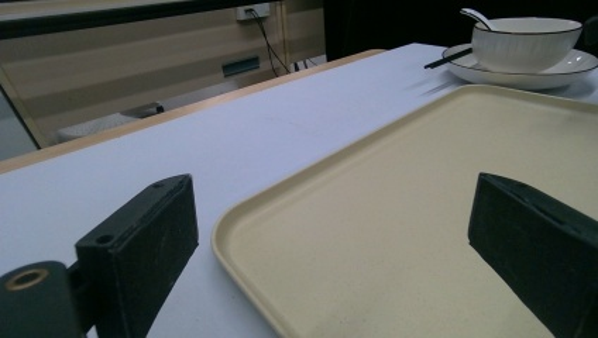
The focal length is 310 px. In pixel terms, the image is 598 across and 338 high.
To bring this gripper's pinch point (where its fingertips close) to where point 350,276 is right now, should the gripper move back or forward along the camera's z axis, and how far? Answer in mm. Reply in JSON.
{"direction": "forward", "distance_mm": 61}

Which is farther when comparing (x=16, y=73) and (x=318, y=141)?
(x=16, y=73)

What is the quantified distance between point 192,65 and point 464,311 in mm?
1395

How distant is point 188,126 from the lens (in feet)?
1.220

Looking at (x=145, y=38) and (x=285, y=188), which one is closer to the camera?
(x=285, y=188)

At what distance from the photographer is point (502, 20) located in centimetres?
42.6

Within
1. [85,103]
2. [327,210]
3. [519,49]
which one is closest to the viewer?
[327,210]

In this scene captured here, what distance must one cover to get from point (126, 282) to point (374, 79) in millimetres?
457

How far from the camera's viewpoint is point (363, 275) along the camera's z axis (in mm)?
174

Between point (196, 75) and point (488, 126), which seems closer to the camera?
point (488, 126)

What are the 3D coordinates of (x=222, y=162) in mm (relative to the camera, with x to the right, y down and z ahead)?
(-74, -6, 293)

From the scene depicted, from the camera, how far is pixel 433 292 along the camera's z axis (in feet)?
0.532

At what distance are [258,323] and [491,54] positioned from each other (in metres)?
0.403

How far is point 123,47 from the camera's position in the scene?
3.772 ft

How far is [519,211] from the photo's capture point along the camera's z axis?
0.076m

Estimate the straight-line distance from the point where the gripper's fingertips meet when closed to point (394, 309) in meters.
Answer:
0.086

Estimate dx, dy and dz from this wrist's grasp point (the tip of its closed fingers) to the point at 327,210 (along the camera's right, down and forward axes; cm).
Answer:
(1.1, 2.2, 10.9)

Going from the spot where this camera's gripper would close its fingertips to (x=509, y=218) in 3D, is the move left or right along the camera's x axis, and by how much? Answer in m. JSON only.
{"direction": "right", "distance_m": 0.046}

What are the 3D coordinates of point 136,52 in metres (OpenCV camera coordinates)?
(-0.634, -0.453, 1.181)

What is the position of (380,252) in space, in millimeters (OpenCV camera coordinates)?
(49, 51, 186)

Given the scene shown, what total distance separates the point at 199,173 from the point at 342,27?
1214 mm

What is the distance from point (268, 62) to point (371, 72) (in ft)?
3.671

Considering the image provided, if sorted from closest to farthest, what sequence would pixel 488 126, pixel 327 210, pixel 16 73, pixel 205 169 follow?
1. pixel 327 210
2. pixel 205 169
3. pixel 488 126
4. pixel 16 73

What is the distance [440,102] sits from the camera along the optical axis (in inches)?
13.98

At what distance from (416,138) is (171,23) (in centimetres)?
123.1

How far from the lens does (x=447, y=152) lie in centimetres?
27.4

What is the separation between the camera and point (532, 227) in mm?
72
